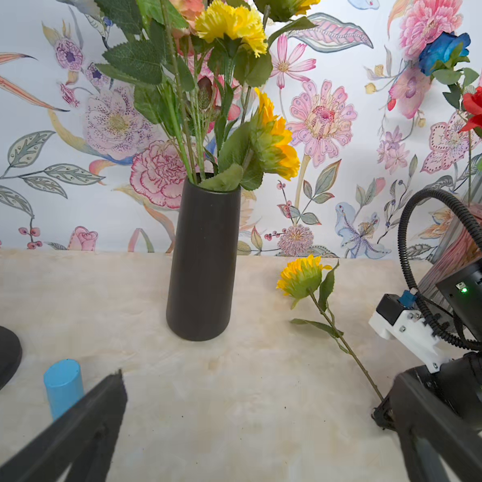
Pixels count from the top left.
[INFO] end effector advance needed to reach the small blue cylinder at (64, 373): 4.6 inches.
[INFO] finger-to-black vase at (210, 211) gap: 9.4 inches.
[INFO] pre-approach TCP alignment for the yellow pompom flower at (236, 22): 0.8 inches to the left; 5.6 inches up.
[INFO] the yellow pompom flower at (236, 22) ahead of fingertips along the approach axis: 10.1 inches.
